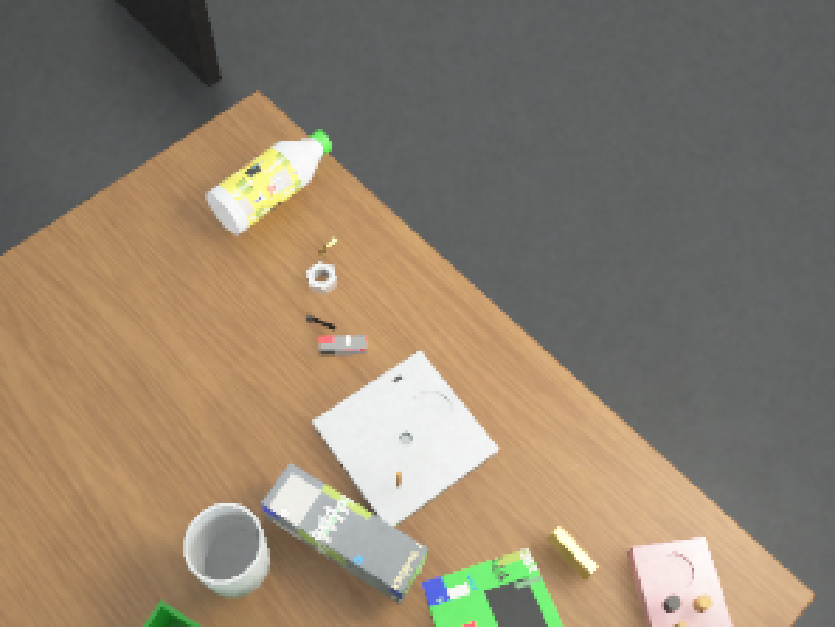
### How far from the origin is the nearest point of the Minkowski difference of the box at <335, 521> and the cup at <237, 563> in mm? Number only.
17

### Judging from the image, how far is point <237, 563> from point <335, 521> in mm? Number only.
118

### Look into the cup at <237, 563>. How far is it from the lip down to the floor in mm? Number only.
84

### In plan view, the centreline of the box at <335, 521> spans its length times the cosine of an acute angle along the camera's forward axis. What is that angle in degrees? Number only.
64

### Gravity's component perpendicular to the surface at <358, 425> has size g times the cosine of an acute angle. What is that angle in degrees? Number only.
0

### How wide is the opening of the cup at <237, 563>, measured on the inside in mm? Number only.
68

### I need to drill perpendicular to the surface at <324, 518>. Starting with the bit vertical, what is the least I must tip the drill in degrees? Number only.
1

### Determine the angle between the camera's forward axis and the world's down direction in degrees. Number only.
27

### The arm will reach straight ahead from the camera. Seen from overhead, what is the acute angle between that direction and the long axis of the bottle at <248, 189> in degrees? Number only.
41

